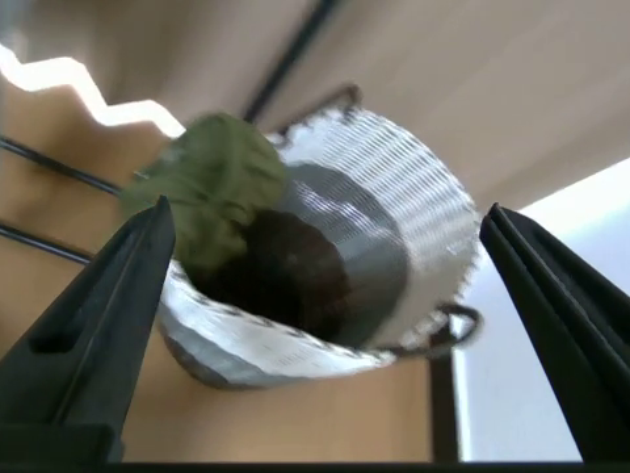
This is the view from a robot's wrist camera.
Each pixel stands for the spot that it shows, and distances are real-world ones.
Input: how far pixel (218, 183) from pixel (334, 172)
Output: 39.1 cm.
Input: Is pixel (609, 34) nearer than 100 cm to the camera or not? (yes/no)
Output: Yes.
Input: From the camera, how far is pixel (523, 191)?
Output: 106.5 cm.
